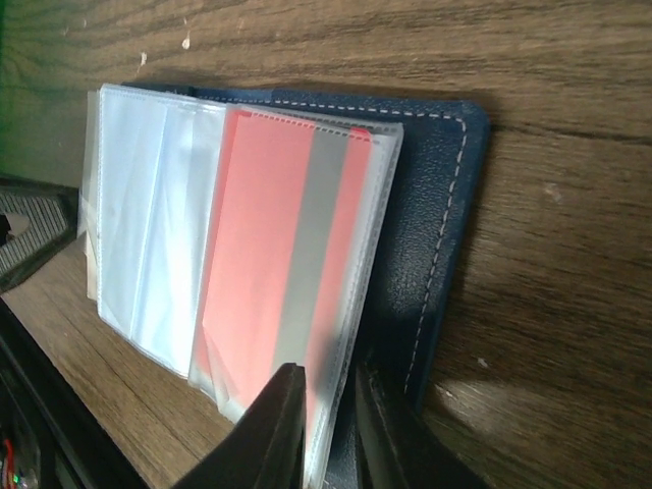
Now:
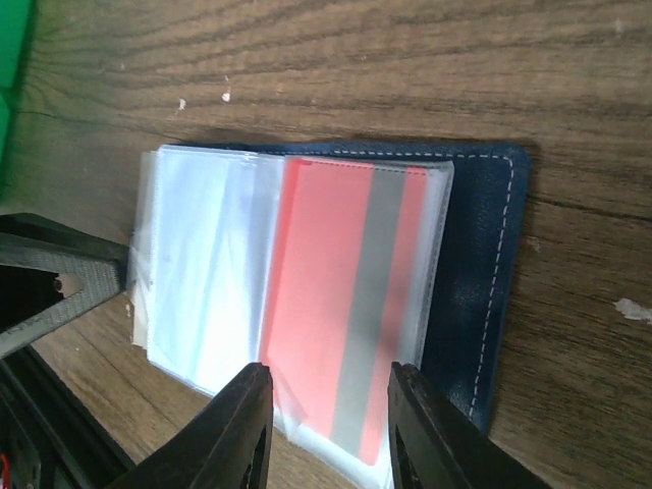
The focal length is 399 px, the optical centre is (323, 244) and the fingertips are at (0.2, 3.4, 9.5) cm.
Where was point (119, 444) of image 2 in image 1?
[108, 433]
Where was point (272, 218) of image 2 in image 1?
[211, 176]
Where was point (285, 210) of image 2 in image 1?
[223, 168]
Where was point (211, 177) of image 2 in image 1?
[150, 124]
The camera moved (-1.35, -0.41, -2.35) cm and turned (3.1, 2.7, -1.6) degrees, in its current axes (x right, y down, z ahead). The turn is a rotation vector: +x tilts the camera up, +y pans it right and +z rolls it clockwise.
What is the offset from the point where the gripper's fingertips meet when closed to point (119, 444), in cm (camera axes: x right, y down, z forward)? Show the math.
In image 1: (108, 433)
Lens distortion: small
Corrected for the turn = (108, 433) rotated by (-3.1, -2.7, 1.6) degrees = (71, 459)
Shift in x = 71 - 119 = -48 px
Pixels from centre = 71 - 323 = -252 px
Depth = (focal length * move right - pixels from centre * move ahead) / shift = (399 * (-1.35) - (-252) * (-2.35)) / (-48) = (-538.65 - 592.2) / (-48) = -1130.85 / (-48) = 23.6 cm
Right of the camera: about -12.3 cm
Down from the camera: about 12.1 cm
Offset = (right, down, depth) - fingertips = (-12.3, 12.1, 23.6) - (0.2, 3.4, 9.5) = (-12.5, 8.7, 14.1) cm
Between the fingers? no
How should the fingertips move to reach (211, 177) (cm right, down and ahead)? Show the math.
In image 1: (150, 124)
Lens distortion: small
Corrected for the turn = (150, 124) rotated by (-3.1, -2.7, 1.6) degrees = (133, 140)
Shift in x = 133 - 211 = -78 px
Pixels from centre = 133 - 323 = -190 px
Depth = (focal length * move right - pixels from centre * move ahead) / shift = (399 * (-1.35) - (-190) * (-2.35)) / (-78) = (-538.65 - 446.5) / (-78) = -985.15 / (-78) = 12.6 cm
Right of the camera = (x - centre x) * depth / focal length = (211 - 323) * 12.6 / 399 = -3.5 cm
Down from the camera = (y - centre y) * depth / focal length = (177 - 244) * 12.6 / 399 = -2.1 cm
Offset = (right, down, depth) - fingertips = (-3.5, -2.1, 12.6) - (0.2, 3.4, 9.5) = (-3.7, -5.5, 3.1) cm
Between the fingers? no
